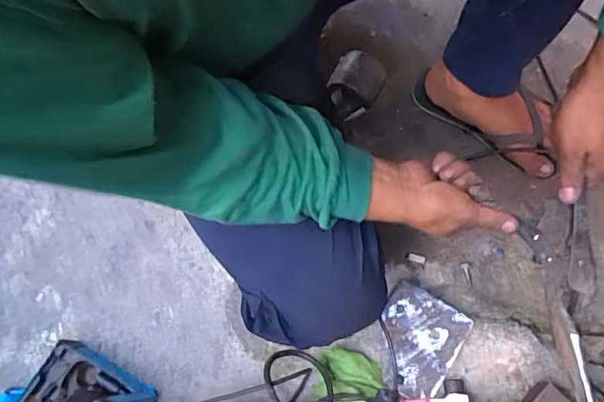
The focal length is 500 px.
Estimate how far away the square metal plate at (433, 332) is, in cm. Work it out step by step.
Edge pixels: (450, 304), (400, 394)
Real size ≈ 13.5 cm
Size in the image = √((450 - 400)² + (394 - 304)²) = 103 px
Depth = focal length · real size / size in the image = 500 · 13.5 / 103 = 65.5 cm
